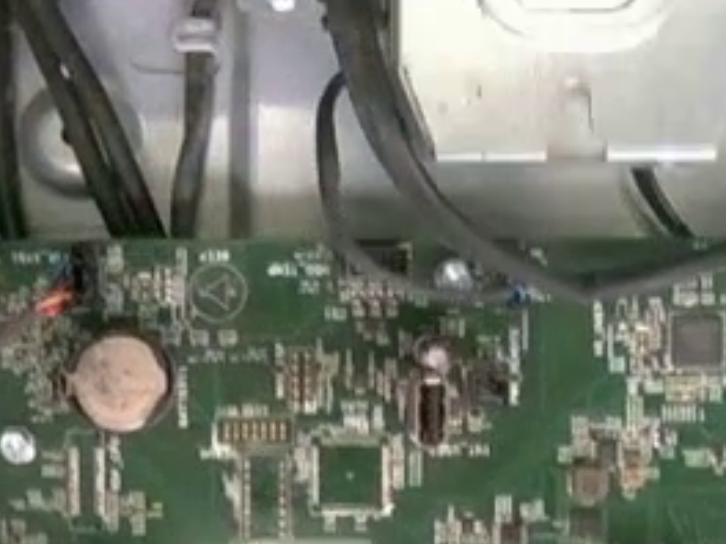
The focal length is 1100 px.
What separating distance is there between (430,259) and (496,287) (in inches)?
0.59

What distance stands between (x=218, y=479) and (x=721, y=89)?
0.437 ft

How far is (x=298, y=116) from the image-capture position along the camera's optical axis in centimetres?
24.7

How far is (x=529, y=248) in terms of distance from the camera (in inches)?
9.27

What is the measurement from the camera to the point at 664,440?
0.24 meters

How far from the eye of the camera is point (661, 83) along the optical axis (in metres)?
0.15

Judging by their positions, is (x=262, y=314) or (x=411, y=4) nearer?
(x=411, y=4)

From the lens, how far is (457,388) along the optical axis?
234 mm

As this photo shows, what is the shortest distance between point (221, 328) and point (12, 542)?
0.214 ft

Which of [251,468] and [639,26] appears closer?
[639,26]

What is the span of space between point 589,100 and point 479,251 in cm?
4.3

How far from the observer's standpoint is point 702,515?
0.24 meters

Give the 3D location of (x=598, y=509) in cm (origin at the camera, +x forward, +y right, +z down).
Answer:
(23.6, 5.0, 5.1)

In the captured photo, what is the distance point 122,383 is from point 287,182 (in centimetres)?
5.8

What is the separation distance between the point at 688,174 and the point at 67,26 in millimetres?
142

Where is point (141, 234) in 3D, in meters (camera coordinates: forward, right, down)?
(0.243, -0.050, -0.008)

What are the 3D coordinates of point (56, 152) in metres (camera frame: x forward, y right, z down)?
(0.246, -0.070, -0.027)

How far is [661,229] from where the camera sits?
247 millimetres

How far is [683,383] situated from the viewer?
23.6cm

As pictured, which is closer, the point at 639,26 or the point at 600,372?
the point at 639,26

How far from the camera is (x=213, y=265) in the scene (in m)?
0.23
